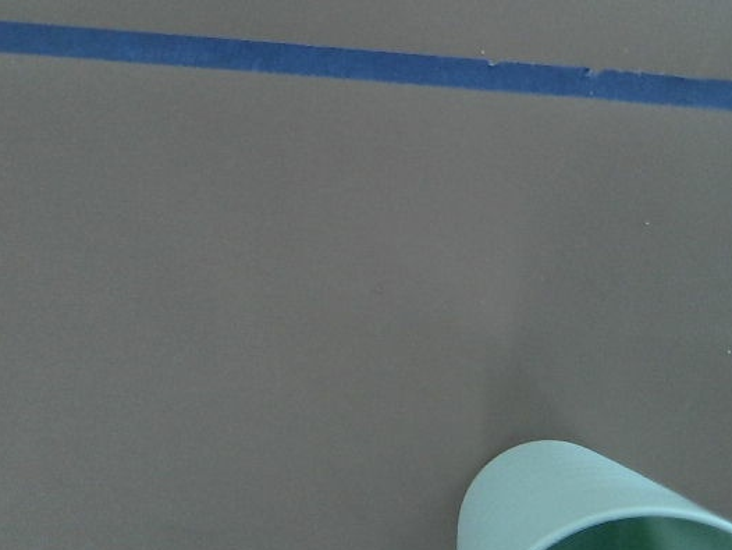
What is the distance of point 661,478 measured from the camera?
0.205 metres

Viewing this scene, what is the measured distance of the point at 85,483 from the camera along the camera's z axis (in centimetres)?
21.0

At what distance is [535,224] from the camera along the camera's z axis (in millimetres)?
204

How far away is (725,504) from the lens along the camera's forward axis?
20.5cm

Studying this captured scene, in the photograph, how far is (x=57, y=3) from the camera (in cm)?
20.5

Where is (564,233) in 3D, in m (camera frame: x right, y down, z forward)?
(0.063, -0.013, 0.204)

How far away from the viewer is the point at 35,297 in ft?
0.684

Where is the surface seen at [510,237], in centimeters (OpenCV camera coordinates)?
(4.6, -1.2, 20.4)

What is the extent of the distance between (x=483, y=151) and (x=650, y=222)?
5.8cm

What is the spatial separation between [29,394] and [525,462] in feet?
0.510

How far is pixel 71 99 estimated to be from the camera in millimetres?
206

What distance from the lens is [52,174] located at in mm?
207

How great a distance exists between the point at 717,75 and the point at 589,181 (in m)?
0.053

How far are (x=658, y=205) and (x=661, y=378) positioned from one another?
5.5 cm

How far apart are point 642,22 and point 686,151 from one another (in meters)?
0.043

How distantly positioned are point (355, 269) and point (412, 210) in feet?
0.085

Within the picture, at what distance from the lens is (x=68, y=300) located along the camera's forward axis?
0.683 feet

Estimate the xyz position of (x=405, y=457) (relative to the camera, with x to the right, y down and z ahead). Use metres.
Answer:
(0.013, 0.058, 0.207)
